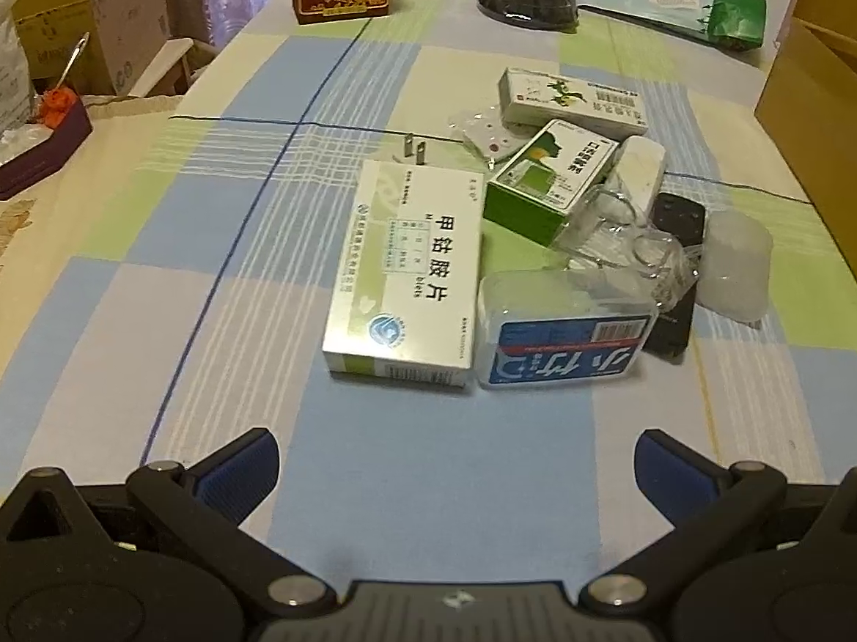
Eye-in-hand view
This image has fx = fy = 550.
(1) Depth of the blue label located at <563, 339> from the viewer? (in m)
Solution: ~0.251 m
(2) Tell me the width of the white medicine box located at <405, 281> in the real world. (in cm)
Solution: ~6.9 cm
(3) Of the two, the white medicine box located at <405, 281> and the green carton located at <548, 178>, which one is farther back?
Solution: the green carton
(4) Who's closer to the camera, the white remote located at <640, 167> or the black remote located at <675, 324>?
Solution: the black remote
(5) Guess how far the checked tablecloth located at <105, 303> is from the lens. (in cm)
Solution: ~27.2 cm
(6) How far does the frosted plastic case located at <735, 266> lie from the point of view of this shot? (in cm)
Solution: ~35.7 cm
